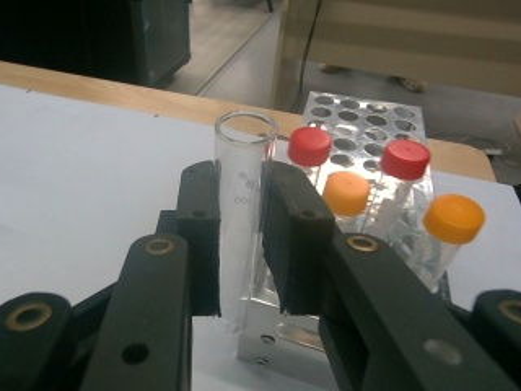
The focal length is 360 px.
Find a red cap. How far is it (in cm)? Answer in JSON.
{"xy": [310, 140], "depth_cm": 17.5}
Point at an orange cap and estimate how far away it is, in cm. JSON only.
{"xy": [455, 215], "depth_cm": 14.8}
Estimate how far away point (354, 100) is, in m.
0.34
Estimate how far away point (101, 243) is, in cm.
29.7
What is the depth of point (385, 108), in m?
0.32
